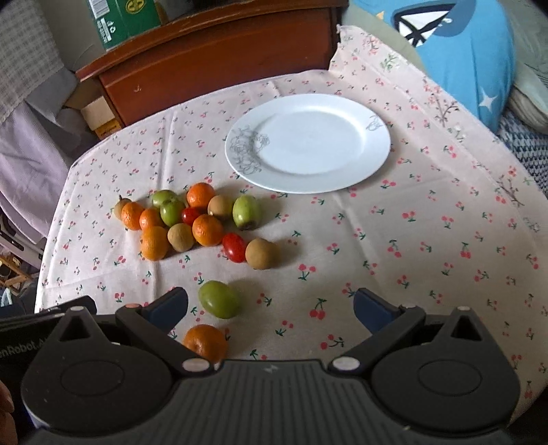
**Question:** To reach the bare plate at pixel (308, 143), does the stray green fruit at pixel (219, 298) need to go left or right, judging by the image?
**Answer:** right

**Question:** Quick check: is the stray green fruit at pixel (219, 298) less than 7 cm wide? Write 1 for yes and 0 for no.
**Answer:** 1

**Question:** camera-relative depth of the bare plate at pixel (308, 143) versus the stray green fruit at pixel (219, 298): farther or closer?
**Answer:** farther

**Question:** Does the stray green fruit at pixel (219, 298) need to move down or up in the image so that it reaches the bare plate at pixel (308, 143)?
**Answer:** up

